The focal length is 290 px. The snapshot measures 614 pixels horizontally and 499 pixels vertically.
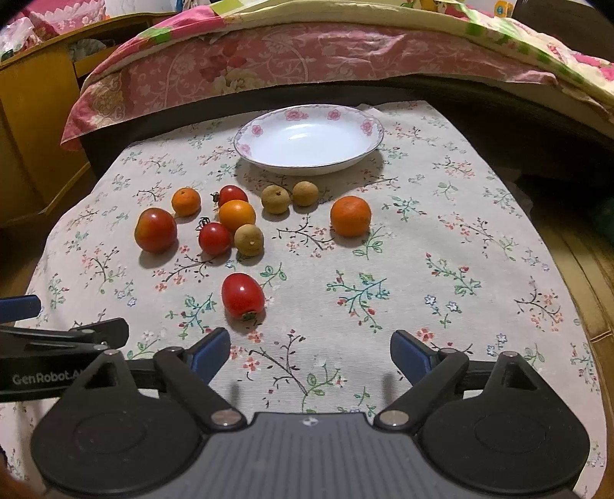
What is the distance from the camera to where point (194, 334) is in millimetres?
194

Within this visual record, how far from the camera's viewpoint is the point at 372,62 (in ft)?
1.179

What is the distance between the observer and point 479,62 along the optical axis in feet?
1.108

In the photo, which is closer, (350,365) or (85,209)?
(350,365)

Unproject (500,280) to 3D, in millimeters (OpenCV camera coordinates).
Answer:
(160, 11, 202)

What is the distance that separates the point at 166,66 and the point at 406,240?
47.1cm

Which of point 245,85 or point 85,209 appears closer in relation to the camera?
point 85,209

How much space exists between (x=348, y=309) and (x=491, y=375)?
13.6cm

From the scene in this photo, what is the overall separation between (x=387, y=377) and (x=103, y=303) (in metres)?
0.243

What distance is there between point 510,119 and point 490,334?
51.2 cm

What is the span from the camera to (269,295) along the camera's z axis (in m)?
0.213

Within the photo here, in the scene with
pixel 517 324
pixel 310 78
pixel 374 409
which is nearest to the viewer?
pixel 374 409

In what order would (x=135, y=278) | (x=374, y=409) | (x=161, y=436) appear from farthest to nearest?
1. (x=135, y=278)
2. (x=374, y=409)
3. (x=161, y=436)

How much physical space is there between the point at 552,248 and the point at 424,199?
1.998 feet

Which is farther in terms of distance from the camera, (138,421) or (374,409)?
(374,409)

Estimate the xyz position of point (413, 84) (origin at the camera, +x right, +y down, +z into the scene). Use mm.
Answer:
(176, -309, 390)

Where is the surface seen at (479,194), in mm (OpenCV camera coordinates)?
(189, -81, 271)

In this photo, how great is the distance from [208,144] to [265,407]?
373mm

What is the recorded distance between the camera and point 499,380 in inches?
2.55

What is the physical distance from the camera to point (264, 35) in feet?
1.119

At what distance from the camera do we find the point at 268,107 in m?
0.422

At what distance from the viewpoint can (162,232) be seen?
23.0 cm

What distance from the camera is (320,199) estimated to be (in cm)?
27.8
